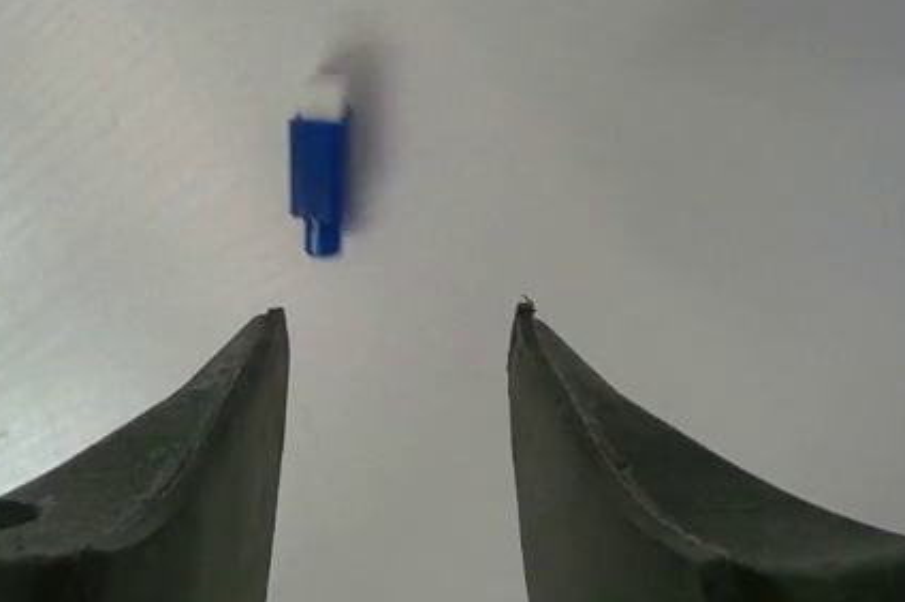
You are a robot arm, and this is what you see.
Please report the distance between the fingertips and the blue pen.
roughly 0.067m
